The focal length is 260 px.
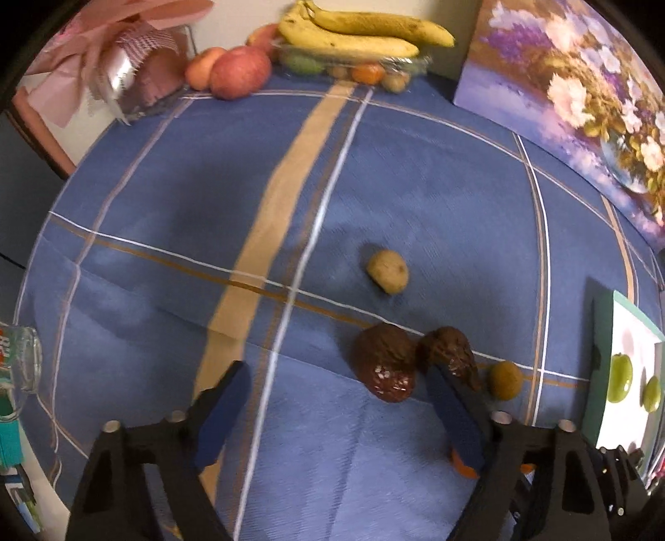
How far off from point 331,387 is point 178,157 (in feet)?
0.833

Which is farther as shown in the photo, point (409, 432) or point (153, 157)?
point (153, 157)

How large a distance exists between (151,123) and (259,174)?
0.772 feet

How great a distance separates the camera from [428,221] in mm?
176

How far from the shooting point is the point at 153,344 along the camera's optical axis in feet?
0.477

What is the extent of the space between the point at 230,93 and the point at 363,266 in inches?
10.29

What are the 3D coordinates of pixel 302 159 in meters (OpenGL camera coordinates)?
(-0.028, 0.111, -0.189)

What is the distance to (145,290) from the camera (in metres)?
0.156

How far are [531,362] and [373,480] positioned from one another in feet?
0.474

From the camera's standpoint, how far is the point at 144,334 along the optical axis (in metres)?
0.147

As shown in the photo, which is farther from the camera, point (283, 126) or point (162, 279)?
point (283, 126)

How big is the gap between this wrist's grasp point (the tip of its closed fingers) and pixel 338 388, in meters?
0.026

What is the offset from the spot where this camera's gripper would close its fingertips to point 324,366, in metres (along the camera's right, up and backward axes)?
(-0.007, -0.009, -0.017)

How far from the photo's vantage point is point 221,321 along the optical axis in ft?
0.500

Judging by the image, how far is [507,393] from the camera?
12.9cm

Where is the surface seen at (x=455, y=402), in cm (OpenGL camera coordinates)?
(4.5, -4.1, -8.2)

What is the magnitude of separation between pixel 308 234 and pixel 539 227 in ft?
0.704

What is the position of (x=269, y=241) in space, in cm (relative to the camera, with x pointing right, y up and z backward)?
(-4.6, 3.5, -16.9)

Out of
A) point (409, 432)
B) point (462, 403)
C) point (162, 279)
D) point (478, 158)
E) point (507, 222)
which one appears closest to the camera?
point (462, 403)

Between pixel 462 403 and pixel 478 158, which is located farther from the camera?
pixel 478 158

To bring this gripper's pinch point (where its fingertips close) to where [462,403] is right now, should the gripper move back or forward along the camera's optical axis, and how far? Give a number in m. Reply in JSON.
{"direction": "back", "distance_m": 0.052}

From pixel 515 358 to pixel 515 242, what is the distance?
9.7 centimetres

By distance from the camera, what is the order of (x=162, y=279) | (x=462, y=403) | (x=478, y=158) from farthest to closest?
(x=478, y=158) → (x=162, y=279) → (x=462, y=403)

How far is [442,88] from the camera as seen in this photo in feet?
0.810

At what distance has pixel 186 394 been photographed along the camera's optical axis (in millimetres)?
138

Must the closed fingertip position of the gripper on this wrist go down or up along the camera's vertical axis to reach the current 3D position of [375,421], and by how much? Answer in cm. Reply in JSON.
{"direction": "down", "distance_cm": 4.3}

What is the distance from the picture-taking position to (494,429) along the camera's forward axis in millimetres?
64
